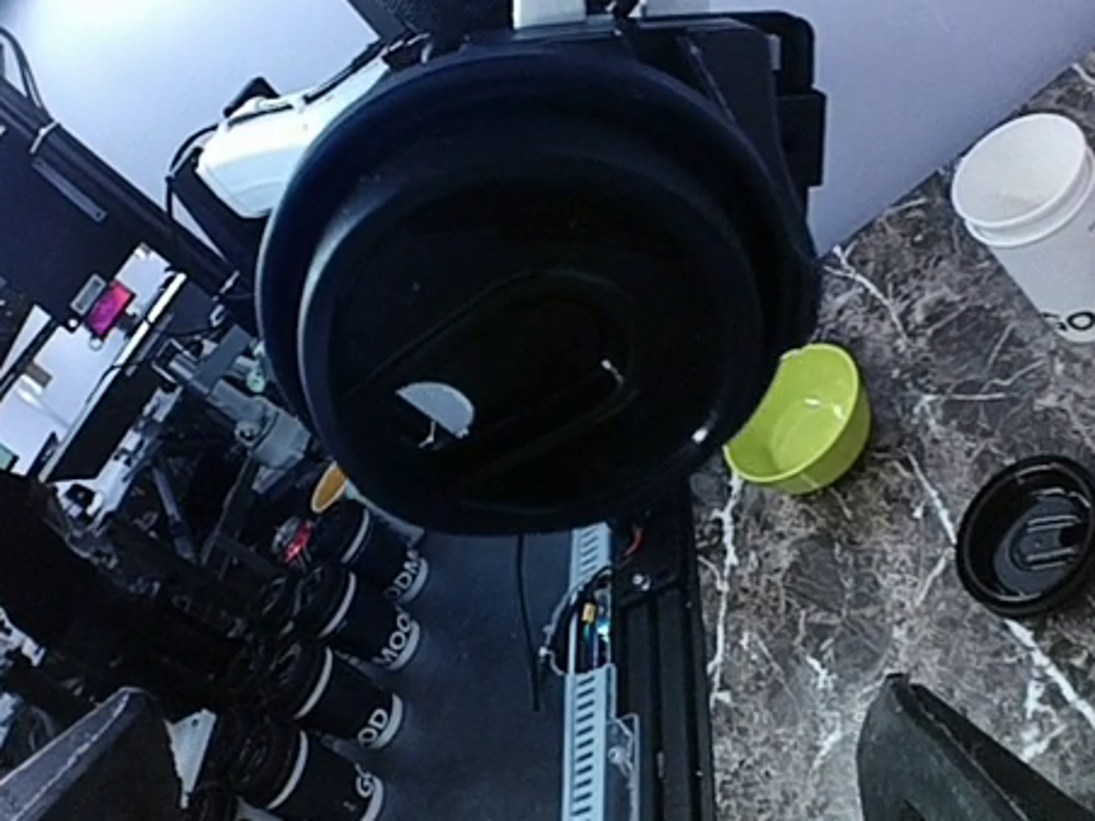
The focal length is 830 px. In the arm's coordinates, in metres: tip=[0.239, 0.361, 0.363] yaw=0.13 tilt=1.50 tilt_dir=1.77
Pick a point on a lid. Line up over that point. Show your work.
Lid: pixel (529, 289)
Going straight down, the gripper lands: below the picture
Error right in the picture ≈ 0.027 m
Error up in the picture ≈ 0.049 m
Picture right, in the arm's axes = (cos(yaw), sin(yaw)) = (cos(0.13), sin(0.13)) = (0.992, 0.130)
Picture up, in the arm's axes = (-sin(yaw), cos(yaw)) = (-0.130, 0.992)
Move = error right * picture right + error up * picture up = 0.027 * (0.992, 0.130) + 0.049 * (-0.130, 0.992) = (0.020, 0.052) m
Goal = tip + move = (0.239, 0.361) + (0.020, 0.052) = (0.259, 0.413) m
Length of the move = sqrt(0.020^2 + 0.052^2) = 0.056 m
Lined up before moving (within 0.02 m)? 0.056 >= 0.02, so no
